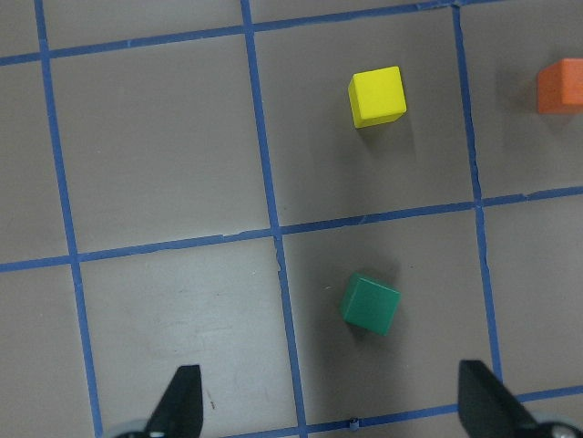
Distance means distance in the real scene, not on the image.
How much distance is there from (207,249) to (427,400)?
317mm

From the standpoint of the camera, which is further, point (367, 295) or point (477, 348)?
point (477, 348)

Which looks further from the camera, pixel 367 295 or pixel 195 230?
pixel 195 230

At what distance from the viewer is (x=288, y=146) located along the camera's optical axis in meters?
0.494

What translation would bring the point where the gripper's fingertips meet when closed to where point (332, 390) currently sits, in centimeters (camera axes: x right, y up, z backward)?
(3.4, -14.3, -34.1)

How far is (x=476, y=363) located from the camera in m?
0.140

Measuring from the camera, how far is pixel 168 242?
19.50 inches

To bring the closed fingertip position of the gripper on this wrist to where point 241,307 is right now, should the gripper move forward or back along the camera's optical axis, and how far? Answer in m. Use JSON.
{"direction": "forward", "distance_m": 0.338}

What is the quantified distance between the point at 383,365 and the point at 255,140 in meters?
0.305

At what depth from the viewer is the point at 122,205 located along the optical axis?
494mm

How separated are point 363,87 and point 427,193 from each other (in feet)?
0.485

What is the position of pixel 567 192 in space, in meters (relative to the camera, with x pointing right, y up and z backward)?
(0.325, 0.033, -0.500)

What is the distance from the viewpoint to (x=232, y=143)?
0.493 m

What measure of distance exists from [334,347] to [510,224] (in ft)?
0.833

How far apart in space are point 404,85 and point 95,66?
1.180 feet

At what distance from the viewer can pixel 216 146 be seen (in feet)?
1.618

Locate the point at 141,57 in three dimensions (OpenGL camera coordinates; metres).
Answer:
(-0.177, 0.190, -0.490)

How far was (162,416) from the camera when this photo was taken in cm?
11.4

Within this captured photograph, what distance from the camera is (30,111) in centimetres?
48.9

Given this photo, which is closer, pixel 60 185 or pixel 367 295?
pixel 367 295

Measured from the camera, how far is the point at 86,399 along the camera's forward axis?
0.498m

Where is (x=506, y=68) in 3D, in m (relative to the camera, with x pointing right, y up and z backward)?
(0.250, 0.178, -0.496)

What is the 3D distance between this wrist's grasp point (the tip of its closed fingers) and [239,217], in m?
0.349

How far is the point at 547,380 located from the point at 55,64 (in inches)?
27.21

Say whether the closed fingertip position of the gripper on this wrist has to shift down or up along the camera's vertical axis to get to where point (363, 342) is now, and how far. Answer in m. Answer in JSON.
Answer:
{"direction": "down", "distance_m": 0.087}
